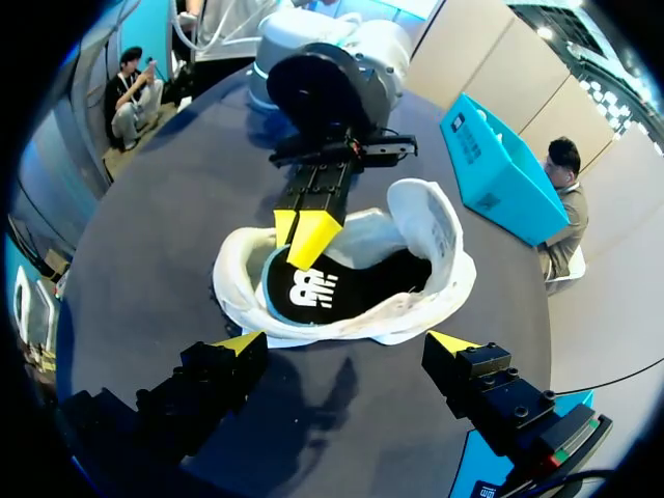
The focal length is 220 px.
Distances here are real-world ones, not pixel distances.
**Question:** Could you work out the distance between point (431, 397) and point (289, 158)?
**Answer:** 307 millimetres.

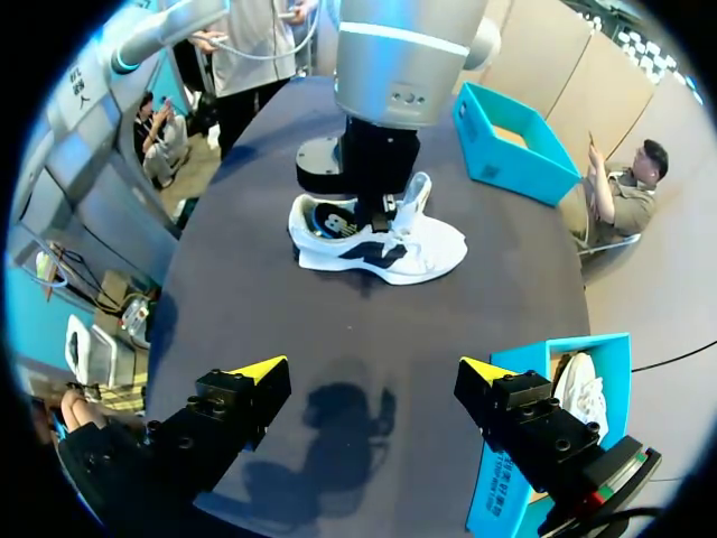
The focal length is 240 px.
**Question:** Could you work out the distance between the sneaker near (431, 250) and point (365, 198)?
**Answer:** 158 millimetres.

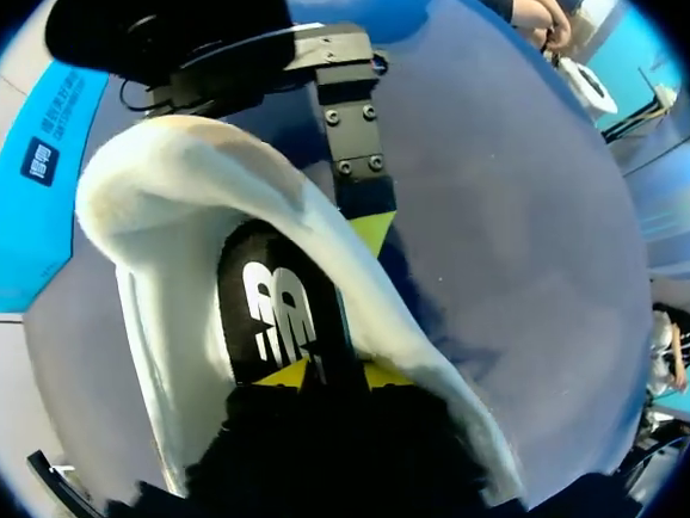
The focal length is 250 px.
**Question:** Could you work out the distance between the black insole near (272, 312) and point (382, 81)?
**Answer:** 185 millimetres.

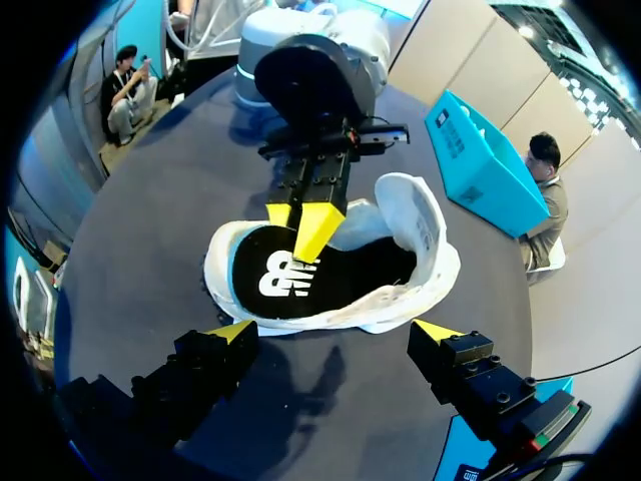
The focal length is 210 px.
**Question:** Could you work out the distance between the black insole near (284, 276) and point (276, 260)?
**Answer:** 12 millimetres.

